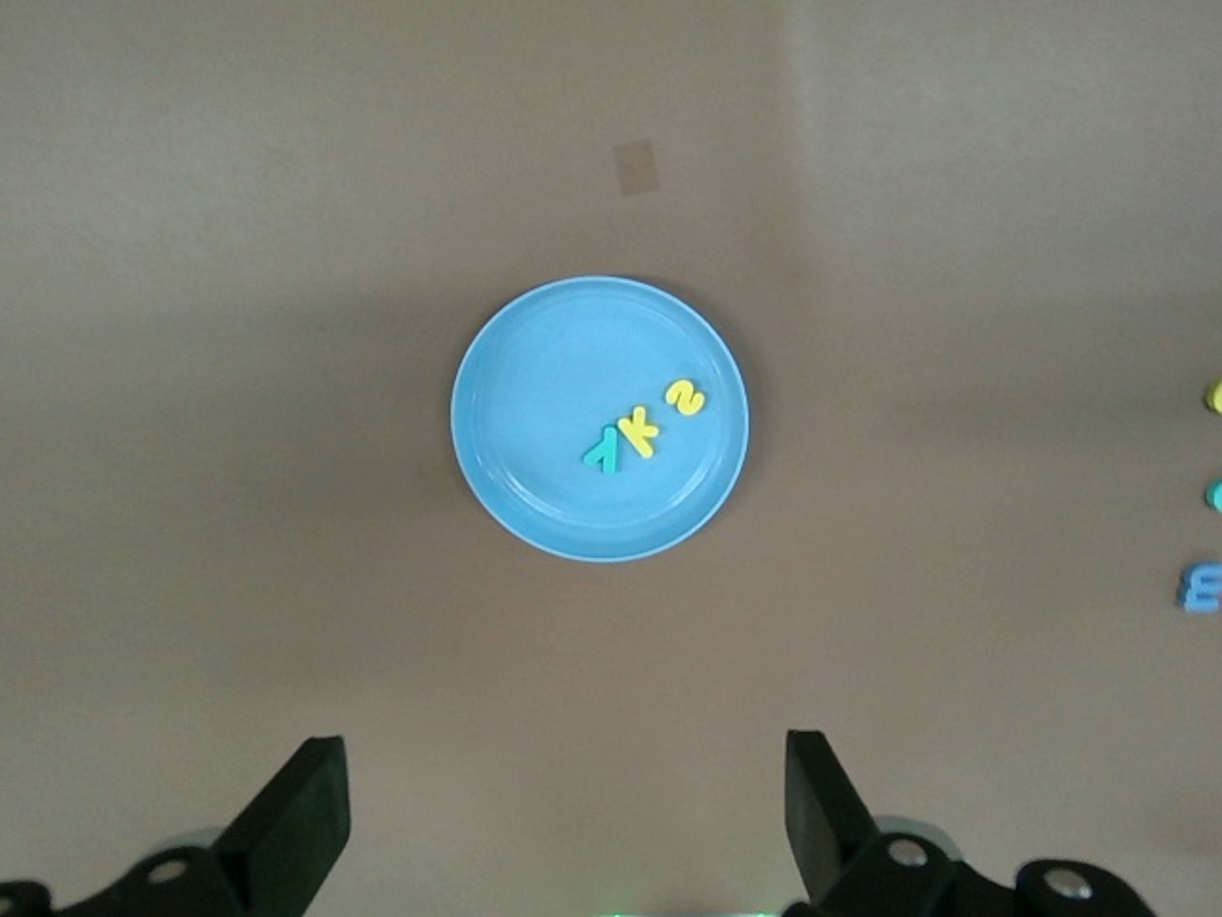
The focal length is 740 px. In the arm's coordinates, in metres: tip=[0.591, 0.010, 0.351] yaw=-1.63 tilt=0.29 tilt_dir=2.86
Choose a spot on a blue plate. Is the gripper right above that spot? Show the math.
Blue plate: pixel (562, 409)
Where the gripper would land: (634, 369)
Offset right in the picture ≈ -0.049 m
Offset up in the picture ≈ -0.027 m
Picture right, in the arm's axes = (cos(yaw), sin(yaw)) = (cos(-1.63), sin(-1.63)) = (-0.059, -0.998)
Picture up, in the arm's axes = (-sin(yaw), cos(yaw)) = (0.998, -0.059)
Move = offset right * picture right + offset up * picture up = -0.049 * (-0.059, -0.998) + (-0.027) * (0.998, -0.059) = (-0.024, 0.050) m
Goal = tip + move = (0.591, 0.010) + (-0.024, 0.050) = (0.567, 0.060) m
Distance to move = sqrt((-0.024)^2 + 0.050^2) = 0.055 m
Lined up (within 0.02 m)? 0.055 >= 0.02, so no
